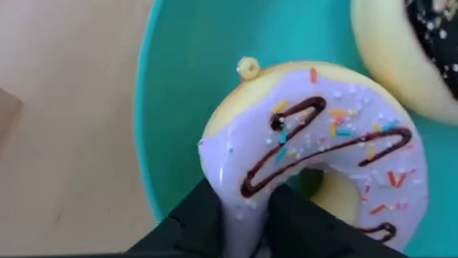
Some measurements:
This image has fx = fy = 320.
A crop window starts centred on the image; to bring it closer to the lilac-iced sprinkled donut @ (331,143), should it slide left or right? Right
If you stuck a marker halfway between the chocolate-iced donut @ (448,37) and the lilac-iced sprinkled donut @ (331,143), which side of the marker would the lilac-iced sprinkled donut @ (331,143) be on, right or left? Left
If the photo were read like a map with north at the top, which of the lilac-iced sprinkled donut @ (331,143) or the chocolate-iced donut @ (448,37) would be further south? The lilac-iced sprinkled donut
